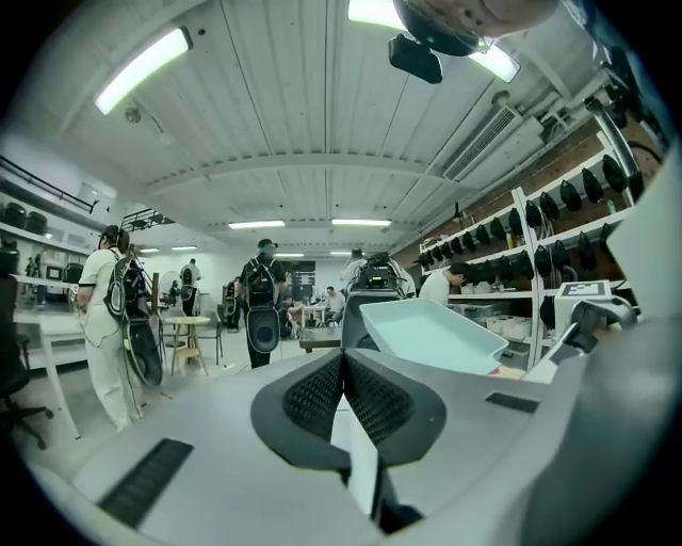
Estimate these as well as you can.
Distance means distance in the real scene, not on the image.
A straight line from the spot at 211,227 to the spot at 404,224 would be 5.59 meters long.
From the lens, the spot at 361,146 is about 1.94 meters away.
Between the spot at 380,198 and the spot at 221,315, the one that lies farther from the camera is the spot at 221,315.
The range offset of the spot at 211,227 beyond the spot at 220,169 is 1.94 meters.
Taking the spot at 466,209 as the reference, the spot at 404,224 is farther away by 1.75 meters.
As the crow flies, the spot at 380,198 to the spot at 221,315 is 5.63 meters.
